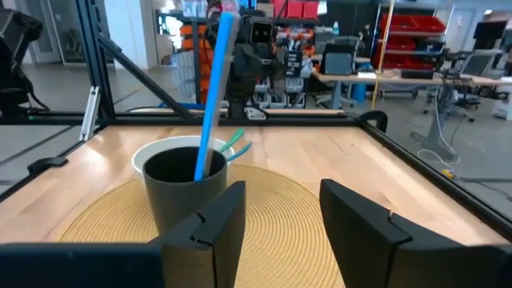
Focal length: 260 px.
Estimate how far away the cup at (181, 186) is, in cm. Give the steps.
True size ≈ 6.9 cm
Endpoints: (148, 196), (227, 174)
Apparent size = √((227 − 148)² + (196 − 174)²) = 82 px
Depth = focal length × true size / apparent size = 260 × 6.9 / 82 = 21.9 cm
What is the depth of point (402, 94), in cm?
503.5
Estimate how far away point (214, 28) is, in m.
0.782
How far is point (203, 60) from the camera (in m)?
2.508
